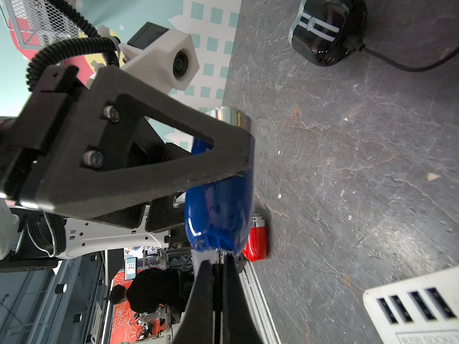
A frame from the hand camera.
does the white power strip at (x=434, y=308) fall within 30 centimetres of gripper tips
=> Yes
